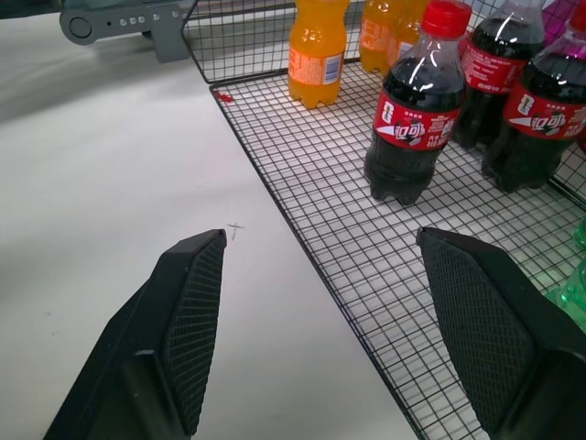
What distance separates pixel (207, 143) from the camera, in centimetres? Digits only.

36.8

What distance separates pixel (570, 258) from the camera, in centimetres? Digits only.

28.7

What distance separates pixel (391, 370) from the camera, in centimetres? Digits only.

22.3

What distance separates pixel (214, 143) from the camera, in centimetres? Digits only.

36.8

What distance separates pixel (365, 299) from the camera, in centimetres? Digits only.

25.7

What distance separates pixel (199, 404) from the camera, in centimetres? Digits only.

7.5

